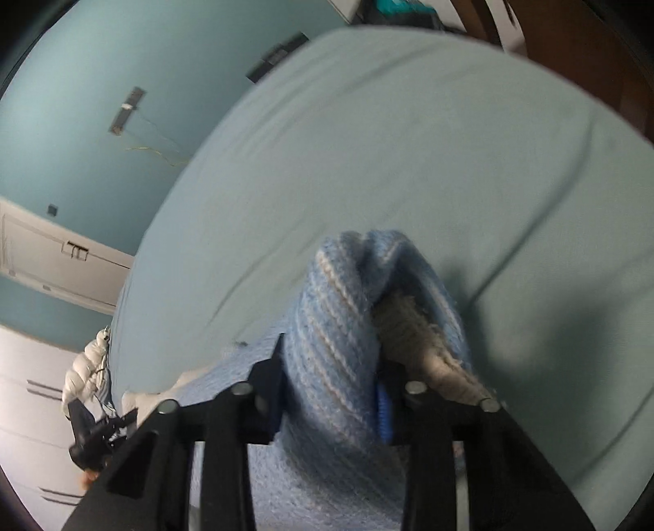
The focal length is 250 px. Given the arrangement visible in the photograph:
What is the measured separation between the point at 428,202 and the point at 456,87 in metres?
0.211

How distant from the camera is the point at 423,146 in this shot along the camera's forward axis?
260 millimetres

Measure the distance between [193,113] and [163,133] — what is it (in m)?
0.214

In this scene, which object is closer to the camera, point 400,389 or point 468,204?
point 400,389

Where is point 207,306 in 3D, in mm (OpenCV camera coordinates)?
(-208, 57, 405)

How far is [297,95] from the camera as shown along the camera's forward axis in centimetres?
46.0

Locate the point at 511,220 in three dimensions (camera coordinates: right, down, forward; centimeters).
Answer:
(17.4, -5.1, 18.7)

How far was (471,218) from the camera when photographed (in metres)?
0.211

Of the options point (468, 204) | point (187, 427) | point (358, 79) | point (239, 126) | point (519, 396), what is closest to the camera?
point (187, 427)

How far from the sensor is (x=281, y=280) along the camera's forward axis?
32.3cm

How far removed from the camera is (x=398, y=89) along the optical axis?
1.011 ft

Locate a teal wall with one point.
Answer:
(82, 82)

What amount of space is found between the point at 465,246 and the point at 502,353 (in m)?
0.103

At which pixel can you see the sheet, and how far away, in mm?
[368,163], 299 mm

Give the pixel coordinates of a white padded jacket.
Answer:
(86, 368)

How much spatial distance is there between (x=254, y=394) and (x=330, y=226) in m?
0.247

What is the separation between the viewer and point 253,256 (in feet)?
1.211

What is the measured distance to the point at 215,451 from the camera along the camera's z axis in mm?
51

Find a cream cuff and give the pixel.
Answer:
[413, 331]

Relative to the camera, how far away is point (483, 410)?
0.064 m
